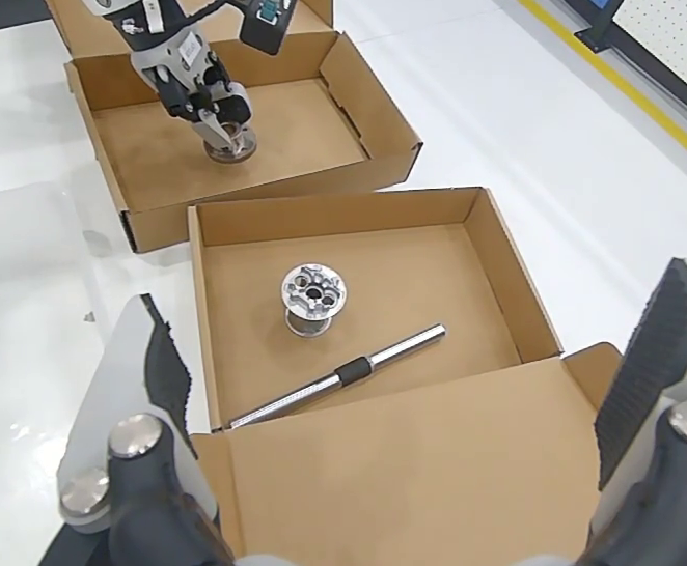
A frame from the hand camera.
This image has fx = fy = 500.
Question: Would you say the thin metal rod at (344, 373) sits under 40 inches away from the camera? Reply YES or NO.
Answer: YES

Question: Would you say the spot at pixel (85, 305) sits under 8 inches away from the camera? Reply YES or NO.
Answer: NO

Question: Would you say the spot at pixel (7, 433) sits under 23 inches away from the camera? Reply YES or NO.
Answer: YES

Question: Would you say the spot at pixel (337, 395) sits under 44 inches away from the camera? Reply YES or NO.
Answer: YES

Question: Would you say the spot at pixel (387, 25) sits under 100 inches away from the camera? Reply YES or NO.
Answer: YES

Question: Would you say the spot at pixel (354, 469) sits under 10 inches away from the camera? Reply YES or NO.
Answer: NO

